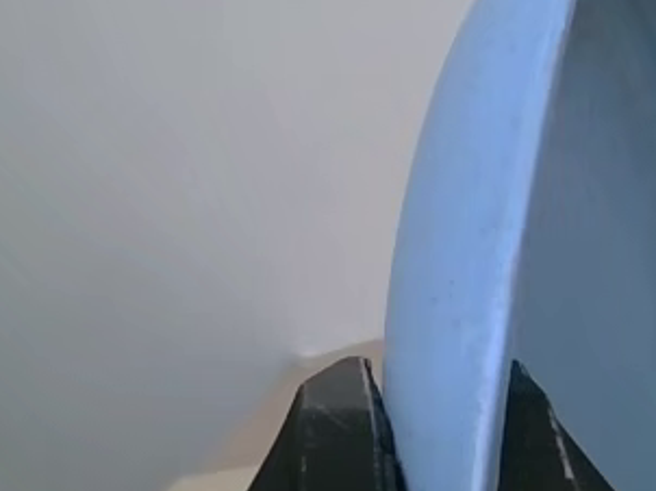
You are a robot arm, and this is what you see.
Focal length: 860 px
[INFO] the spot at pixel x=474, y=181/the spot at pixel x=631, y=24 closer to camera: the spot at pixel x=474, y=181
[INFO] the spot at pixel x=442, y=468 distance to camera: 6.6 cm
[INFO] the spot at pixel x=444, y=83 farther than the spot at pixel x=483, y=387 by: 2.4 cm
